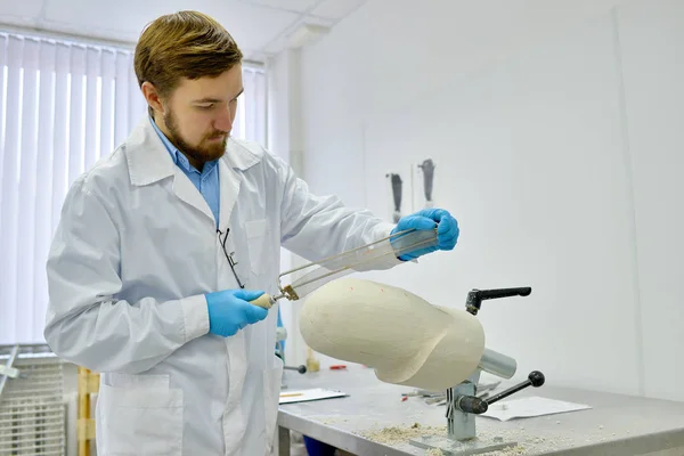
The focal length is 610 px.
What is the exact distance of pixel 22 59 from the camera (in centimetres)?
357

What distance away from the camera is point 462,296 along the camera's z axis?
2.52 metres

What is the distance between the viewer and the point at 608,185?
1.95m

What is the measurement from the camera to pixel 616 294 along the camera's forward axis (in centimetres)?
192

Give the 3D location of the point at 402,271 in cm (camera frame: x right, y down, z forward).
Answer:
(29, 21, 292)

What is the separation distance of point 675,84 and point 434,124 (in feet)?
3.61

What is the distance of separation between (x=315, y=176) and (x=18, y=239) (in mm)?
1745

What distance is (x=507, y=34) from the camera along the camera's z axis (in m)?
2.35

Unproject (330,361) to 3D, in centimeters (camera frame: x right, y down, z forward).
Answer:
(-7, 75, 343)

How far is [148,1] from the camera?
10.8 ft

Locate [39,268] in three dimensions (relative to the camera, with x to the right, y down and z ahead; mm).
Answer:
(-1731, 231, 3482)

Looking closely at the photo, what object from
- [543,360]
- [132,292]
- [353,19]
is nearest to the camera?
[132,292]

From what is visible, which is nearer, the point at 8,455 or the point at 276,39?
the point at 8,455

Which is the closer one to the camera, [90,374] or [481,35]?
[481,35]

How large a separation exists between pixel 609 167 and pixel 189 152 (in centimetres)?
132

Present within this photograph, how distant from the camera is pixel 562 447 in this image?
121 centimetres

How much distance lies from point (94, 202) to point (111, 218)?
47 mm

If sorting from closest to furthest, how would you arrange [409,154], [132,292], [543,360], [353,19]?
[132,292] < [543,360] < [409,154] < [353,19]

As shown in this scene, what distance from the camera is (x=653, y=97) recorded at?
1827 mm

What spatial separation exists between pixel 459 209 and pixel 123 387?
1663mm

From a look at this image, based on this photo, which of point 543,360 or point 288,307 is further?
point 288,307

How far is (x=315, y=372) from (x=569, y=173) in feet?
4.75

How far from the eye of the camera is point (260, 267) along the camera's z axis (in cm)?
142
